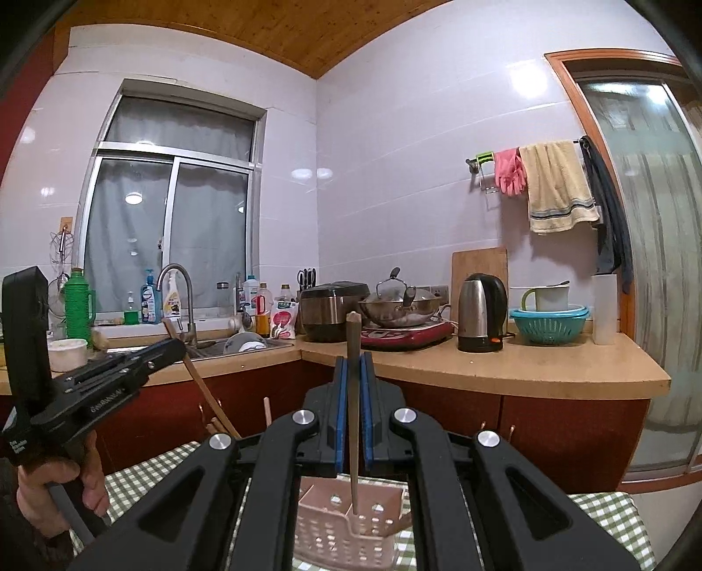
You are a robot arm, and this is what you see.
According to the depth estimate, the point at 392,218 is 136.7 centimetres from the camera.
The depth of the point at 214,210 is 147.0 centimetres.
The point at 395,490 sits 25.9 centimetres from the camera.
